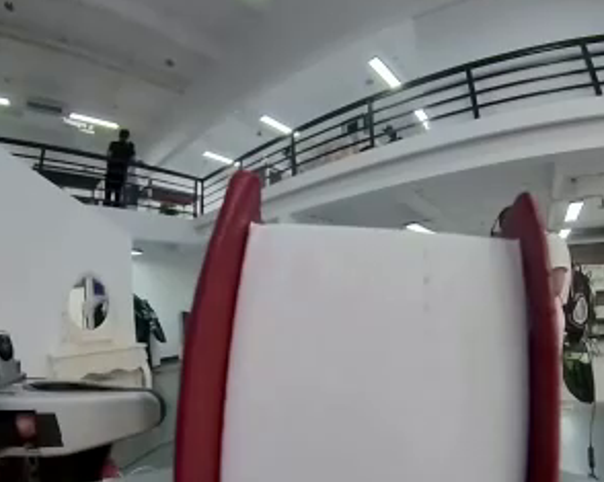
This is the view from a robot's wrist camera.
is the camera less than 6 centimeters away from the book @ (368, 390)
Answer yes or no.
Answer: no
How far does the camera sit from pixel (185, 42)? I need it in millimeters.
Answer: 5633 millimeters
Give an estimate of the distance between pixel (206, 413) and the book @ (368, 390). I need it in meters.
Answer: 0.060 meters
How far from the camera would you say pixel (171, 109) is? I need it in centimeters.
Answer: 749.4 centimeters
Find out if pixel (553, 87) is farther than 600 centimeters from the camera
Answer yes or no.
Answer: no
